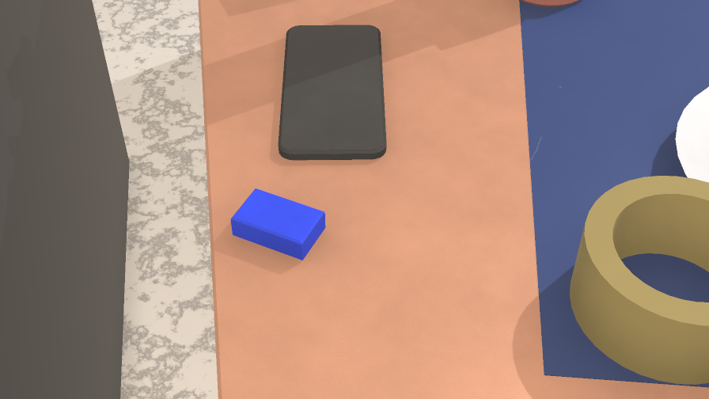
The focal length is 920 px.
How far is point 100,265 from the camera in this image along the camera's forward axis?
1.322 meters

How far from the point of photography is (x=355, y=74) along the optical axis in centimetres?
64.7

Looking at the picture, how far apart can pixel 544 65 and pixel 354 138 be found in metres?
0.165

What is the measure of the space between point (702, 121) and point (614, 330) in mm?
195

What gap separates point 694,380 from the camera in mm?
469

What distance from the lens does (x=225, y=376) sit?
476 millimetres

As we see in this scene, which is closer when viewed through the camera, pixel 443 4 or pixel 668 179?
pixel 668 179

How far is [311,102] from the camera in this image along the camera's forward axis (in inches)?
24.61

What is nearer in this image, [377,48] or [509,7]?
[377,48]

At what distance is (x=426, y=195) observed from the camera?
572 millimetres

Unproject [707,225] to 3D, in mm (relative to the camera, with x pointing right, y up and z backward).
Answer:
(194, -14, -509)

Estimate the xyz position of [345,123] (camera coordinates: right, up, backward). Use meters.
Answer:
(-0.006, 0.050, -0.609)

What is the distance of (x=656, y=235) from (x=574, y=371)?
10.2cm

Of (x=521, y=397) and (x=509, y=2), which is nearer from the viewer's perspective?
(x=521, y=397)

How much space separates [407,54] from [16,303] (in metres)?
0.445

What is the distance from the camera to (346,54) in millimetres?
665

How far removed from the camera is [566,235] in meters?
0.547
